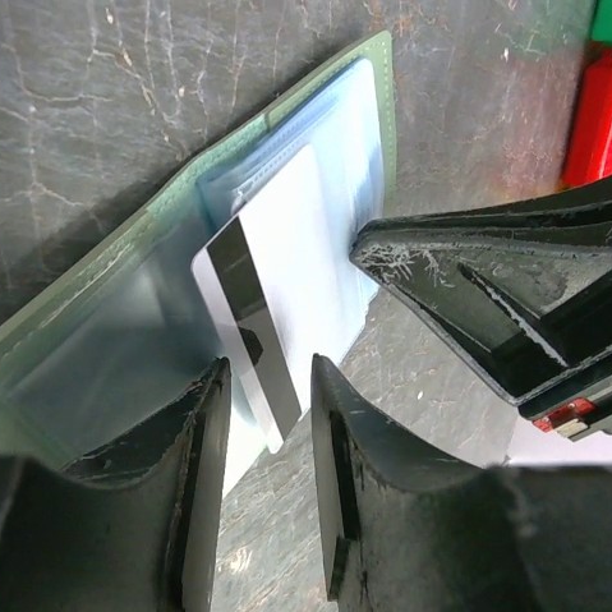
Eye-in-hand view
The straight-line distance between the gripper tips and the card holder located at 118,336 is 4.7cm.
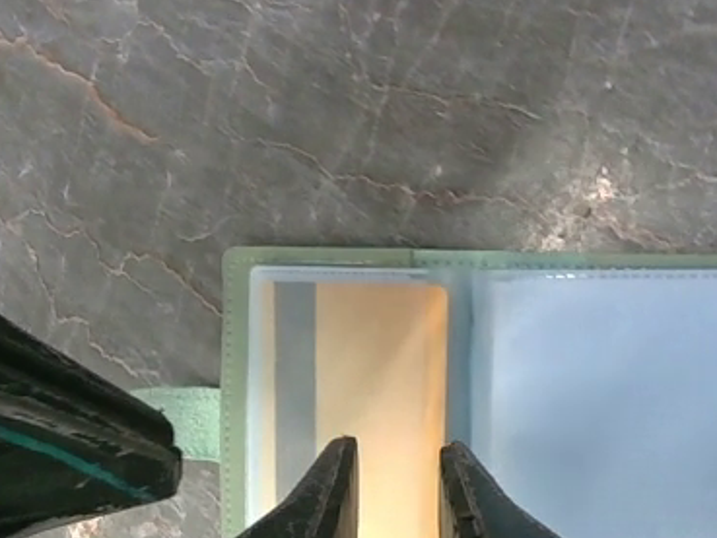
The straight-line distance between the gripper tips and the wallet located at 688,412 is 5.9cm.
